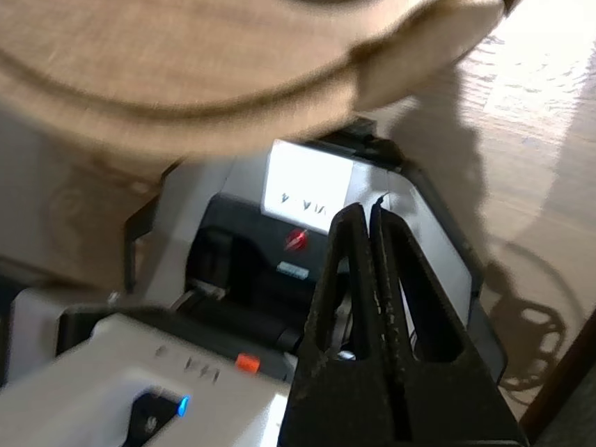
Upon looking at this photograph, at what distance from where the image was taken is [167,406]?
42.5cm

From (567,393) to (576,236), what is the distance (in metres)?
0.296

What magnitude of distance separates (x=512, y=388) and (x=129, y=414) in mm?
689

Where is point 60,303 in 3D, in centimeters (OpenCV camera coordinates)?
(-22.5, 7.7, 43.5)

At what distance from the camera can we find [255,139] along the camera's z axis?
202 mm

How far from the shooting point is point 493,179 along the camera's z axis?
710 mm

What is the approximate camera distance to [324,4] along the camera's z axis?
17.1 centimetres

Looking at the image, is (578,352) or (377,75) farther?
(578,352)

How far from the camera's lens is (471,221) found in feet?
2.454

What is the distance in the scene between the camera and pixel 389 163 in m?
0.518

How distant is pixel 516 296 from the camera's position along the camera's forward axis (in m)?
0.759

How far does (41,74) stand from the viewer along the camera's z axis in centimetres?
23.4

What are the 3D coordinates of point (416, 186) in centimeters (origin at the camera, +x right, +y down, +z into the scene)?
(13.6, -4.2, 51.4)

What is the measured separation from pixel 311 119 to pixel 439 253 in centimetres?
38.8

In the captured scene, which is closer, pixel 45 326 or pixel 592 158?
pixel 45 326

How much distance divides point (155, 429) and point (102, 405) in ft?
0.359

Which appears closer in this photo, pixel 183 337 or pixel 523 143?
pixel 183 337
